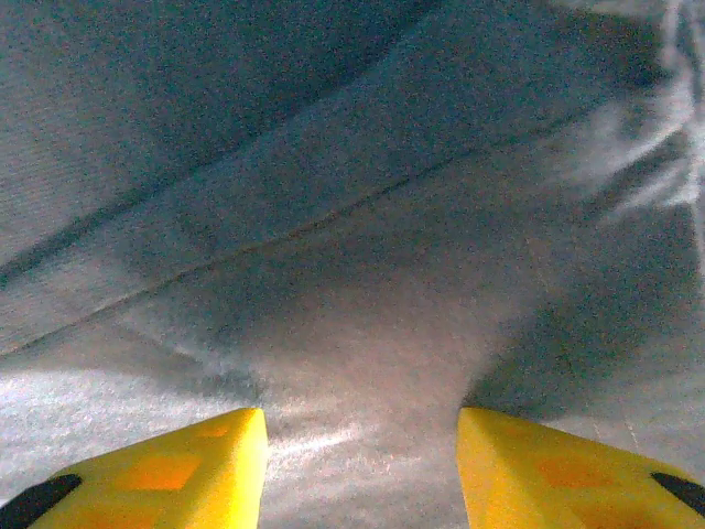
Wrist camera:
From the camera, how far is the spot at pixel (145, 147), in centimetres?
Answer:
6.0 cm
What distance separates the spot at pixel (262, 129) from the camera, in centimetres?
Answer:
5.9 cm
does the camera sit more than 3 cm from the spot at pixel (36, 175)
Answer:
yes
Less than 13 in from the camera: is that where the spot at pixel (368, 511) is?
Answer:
yes
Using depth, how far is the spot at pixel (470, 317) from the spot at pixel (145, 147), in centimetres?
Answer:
6.0 cm
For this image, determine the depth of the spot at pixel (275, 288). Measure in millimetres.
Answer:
76 mm
